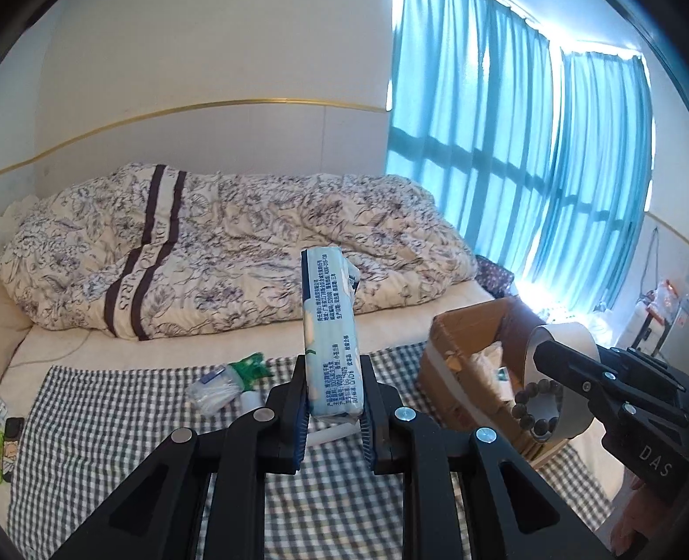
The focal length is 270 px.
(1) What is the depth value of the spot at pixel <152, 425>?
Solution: 316 mm
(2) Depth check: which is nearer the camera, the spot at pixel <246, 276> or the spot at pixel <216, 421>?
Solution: The spot at pixel <216, 421>
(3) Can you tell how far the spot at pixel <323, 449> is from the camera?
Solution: 342 mm
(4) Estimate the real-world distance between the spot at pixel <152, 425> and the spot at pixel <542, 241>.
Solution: 2641 mm
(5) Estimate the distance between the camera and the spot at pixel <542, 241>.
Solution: 1881 mm
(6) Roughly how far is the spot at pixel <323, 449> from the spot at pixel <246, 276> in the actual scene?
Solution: 417 mm
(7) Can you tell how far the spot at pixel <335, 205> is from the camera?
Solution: 810 mm
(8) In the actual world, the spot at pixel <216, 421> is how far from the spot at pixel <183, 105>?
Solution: 1253 mm
